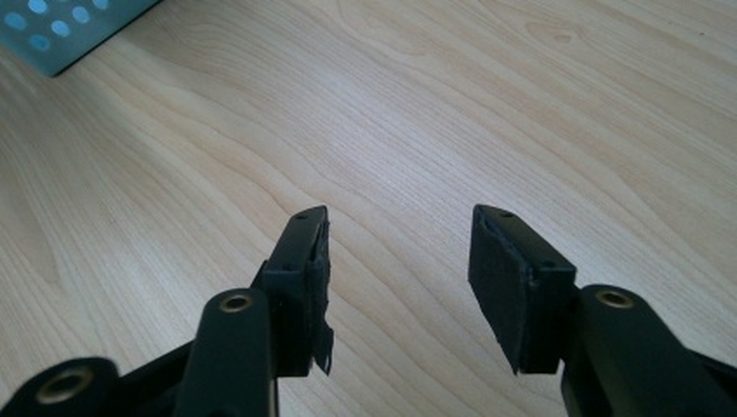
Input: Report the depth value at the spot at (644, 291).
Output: 0.168 m
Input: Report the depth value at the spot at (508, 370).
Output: 0.159 m
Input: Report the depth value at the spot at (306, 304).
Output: 0.073 m
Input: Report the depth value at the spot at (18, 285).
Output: 0.191 m
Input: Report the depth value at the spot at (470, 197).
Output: 0.192 m
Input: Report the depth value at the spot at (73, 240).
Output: 0.199 m
